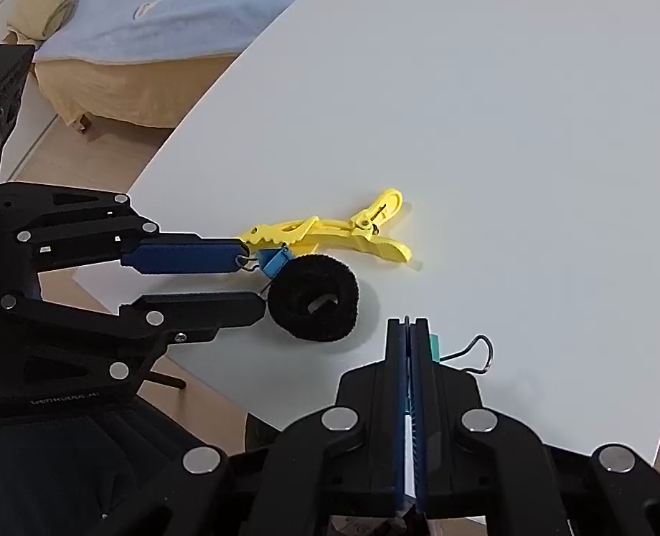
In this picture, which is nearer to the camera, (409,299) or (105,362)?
(105,362)

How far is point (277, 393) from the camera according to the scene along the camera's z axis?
7.24 inches

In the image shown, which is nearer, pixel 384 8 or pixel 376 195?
pixel 376 195

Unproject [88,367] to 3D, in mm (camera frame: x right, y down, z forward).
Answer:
(-83, 35, 132)

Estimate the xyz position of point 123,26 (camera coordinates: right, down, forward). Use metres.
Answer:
(-0.471, -0.496, 0.777)

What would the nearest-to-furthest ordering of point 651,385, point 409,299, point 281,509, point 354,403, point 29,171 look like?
1. point 281,509
2. point 354,403
3. point 651,385
4. point 409,299
5. point 29,171

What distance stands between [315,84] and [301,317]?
0.174 meters

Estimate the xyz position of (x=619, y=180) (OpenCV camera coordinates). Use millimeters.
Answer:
(131, -38, 167)

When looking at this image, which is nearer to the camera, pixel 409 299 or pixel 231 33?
pixel 409 299

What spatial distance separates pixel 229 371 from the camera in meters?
0.198

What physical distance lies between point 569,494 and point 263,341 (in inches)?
6.03

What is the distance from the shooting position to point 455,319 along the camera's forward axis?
0.557 feet

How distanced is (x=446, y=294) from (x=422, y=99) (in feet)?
0.407

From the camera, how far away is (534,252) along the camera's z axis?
0.169 meters

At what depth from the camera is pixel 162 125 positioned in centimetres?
100.1

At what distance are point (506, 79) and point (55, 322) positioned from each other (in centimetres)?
25.2

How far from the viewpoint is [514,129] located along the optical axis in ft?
0.666

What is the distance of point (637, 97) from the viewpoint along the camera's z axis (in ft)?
0.598

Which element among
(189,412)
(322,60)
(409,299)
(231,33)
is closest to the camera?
(409,299)

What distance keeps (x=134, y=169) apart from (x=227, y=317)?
1239 mm

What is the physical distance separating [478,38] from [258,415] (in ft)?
0.841

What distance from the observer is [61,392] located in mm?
124

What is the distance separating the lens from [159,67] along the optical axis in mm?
754
